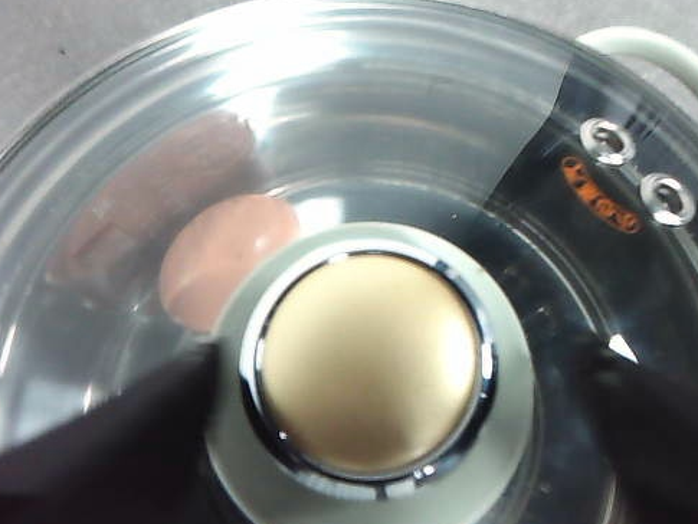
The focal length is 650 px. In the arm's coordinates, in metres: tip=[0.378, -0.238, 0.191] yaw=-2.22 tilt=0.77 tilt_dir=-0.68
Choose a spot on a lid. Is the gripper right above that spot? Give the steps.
Lid: at (393, 193)
Where the gripper would land: (401, 356)
Gap right in the image ≈ -0.001 m
Gap up in the image ≈ 0.082 m
Image right, in the arm's axes = (cos(yaw), sin(yaw)) = (cos(-2.22), sin(-2.22)) = (-0.605, -0.797)
Image up, in the arm's axes = (-sin(yaw), cos(yaw)) = (0.797, -0.605)
Move = gap right · image right + gap up · image up = -0.001 · (-0.605, -0.797) + 0.082 · (0.797, -0.605) = (0.066, -0.049) m
Goal = tip + move = (0.378, -0.238) + (0.066, -0.049) = (0.444, -0.287) m
Distance to move = √(0.066² + (-0.049)²) = 0.082 m
Lined up (within 0.02 m)? 0.082 ≥ 0.02, so no
